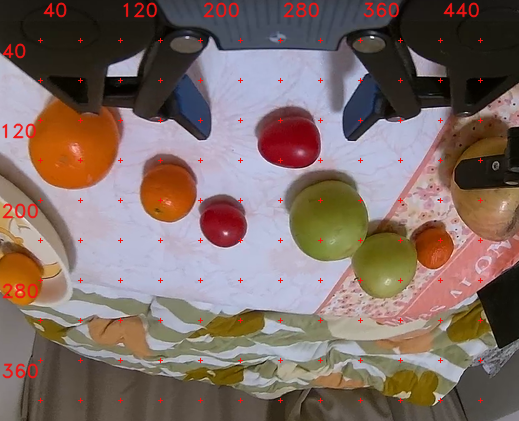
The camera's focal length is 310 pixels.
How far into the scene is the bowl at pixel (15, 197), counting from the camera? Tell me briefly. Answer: About 18.5 cm.
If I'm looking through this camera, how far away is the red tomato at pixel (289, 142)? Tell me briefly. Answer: Estimated at 16.2 cm.
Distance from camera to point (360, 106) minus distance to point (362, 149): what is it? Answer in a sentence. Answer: I'd say -8.3 cm.
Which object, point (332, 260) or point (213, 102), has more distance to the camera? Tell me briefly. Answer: Point (332, 260), by depth.
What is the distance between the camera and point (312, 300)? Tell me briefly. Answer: About 31.8 cm.
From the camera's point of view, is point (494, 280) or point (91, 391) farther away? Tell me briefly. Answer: Point (91, 391), I'd say.
